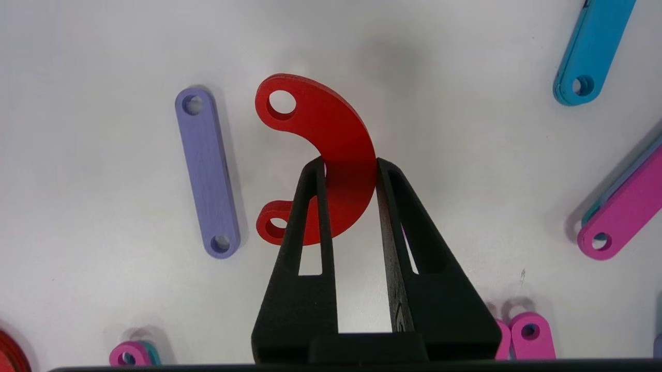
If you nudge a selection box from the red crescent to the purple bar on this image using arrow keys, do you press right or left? left
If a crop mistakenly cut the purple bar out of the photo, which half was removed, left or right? left
